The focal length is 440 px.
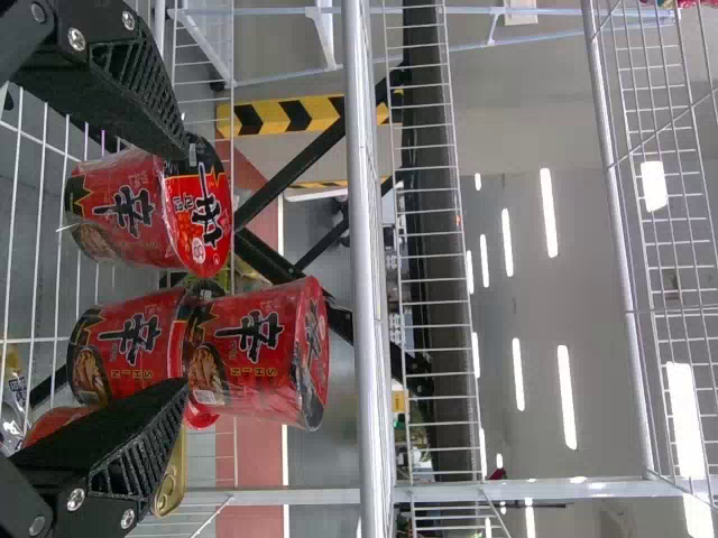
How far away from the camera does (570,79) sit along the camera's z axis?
5.067ft

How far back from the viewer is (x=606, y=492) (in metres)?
0.47
